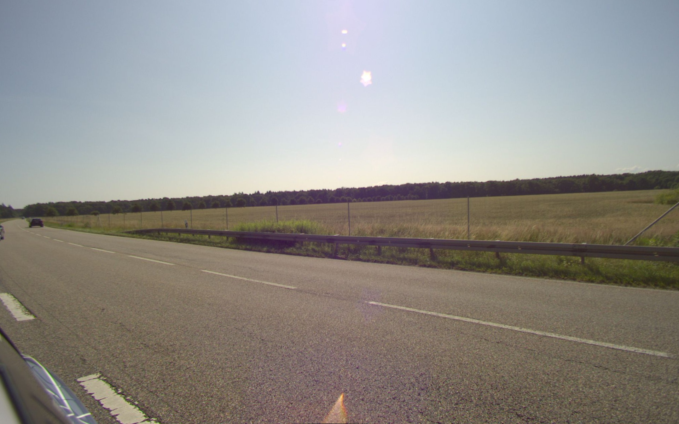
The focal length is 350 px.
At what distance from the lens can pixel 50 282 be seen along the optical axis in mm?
8689

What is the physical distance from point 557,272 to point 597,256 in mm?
933

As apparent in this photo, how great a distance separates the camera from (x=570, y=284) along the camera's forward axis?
765 centimetres

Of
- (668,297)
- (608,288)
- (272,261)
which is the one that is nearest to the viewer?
(668,297)

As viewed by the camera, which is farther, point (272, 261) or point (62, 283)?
point (272, 261)

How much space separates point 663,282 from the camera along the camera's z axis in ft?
23.4

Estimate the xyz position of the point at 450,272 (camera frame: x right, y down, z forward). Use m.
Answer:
(3.13, 1.62, 9.55)

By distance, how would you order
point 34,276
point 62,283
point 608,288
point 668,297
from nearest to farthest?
point 668,297 < point 608,288 < point 62,283 < point 34,276

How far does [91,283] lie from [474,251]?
32.7 ft

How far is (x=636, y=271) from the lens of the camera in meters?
7.84

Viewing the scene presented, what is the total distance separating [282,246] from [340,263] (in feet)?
15.9

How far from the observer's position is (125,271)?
34.0 ft

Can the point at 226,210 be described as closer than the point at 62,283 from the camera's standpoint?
No

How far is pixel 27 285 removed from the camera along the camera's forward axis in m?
8.29

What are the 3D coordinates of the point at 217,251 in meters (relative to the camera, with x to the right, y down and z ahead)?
(-5.55, 1.86, 16.82)

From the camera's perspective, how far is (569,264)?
870cm

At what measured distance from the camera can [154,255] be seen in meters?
14.7

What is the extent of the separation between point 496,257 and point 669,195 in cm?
6020

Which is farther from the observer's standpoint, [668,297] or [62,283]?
[62,283]

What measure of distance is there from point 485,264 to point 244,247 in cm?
1076

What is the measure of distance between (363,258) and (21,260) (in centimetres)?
1330

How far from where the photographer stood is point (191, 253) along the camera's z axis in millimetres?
15756

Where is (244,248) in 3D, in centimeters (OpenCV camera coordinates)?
(-418, 172, 1641)
